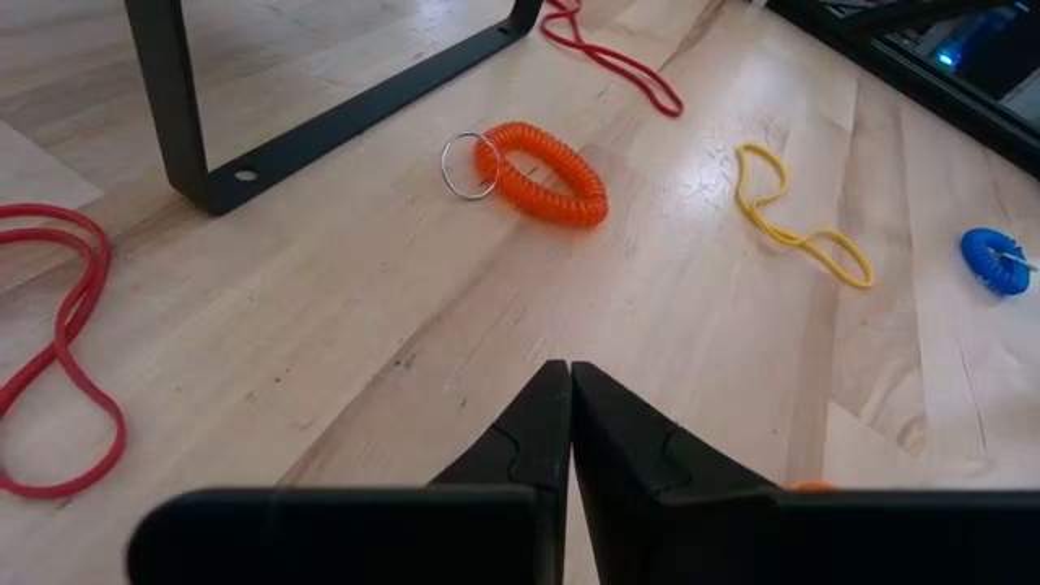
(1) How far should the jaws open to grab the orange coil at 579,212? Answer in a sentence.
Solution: The real width of the orange coil at 579,212 is roughly 59 mm.
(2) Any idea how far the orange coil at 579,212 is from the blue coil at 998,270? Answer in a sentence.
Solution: The actual distance between the orange coil at 579,212 and the blue coil at 998,270 is close to 284 mm.
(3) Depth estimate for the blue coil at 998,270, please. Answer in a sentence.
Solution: Relative to the camera, the blue coil at 998,270 sits at a depth of 312 mm.
